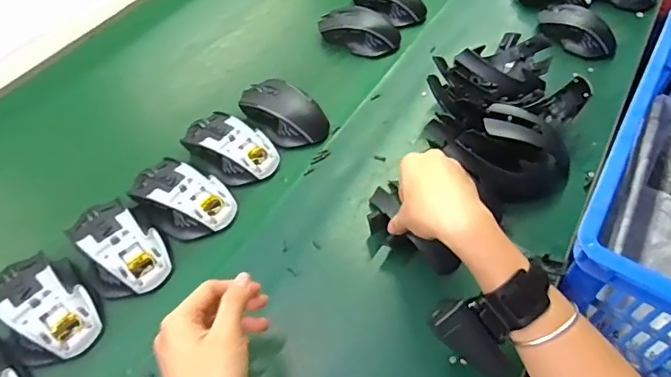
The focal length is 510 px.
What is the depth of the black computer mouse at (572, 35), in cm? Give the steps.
Edges: (547, 7), (613, 57)
Actual size ≈ 11.9 cm
Size in the image = √((613 - 547)² + (57 - 7)²) = 83 px
Depth = focal length × actual size / size in the image = 510 × 11.9 / 83 = 73.1 cm
